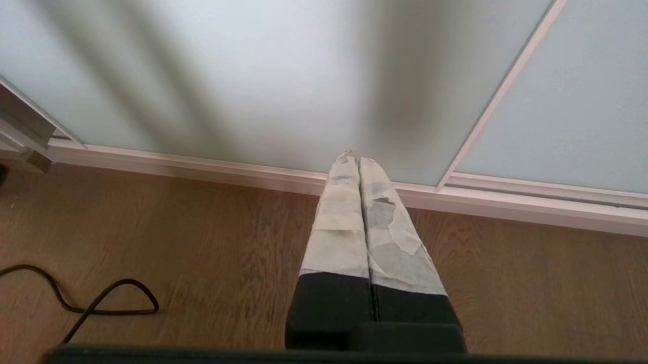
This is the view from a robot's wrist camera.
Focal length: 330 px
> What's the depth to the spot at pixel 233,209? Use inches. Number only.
30.0
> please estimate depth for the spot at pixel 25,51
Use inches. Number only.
19.8
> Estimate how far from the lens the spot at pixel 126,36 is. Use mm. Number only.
446
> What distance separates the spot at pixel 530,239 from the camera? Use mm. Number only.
762
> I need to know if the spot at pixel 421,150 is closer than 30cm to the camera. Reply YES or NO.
NO
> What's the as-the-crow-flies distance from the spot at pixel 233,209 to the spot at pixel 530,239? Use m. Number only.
0.701
